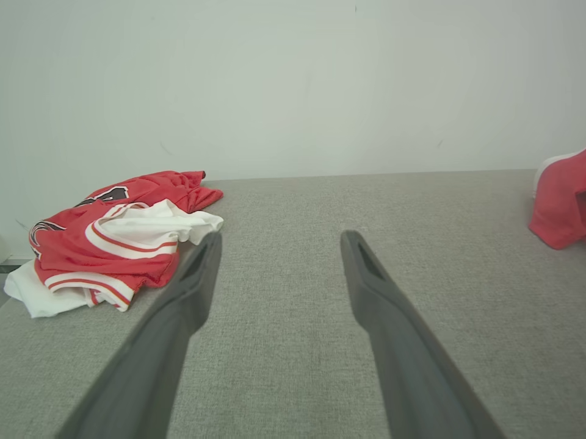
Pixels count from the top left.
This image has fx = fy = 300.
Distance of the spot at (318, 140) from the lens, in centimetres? The depth is 62.9 centimetres.
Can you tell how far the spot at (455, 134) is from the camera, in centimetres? Close to 62.0 centimetres.
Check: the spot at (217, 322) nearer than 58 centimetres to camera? yes
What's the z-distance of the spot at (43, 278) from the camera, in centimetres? 26.6 centimetres or so.
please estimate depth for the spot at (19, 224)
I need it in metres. Around 0.733 metres.
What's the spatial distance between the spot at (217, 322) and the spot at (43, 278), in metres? That's roughly 0.184 metres.
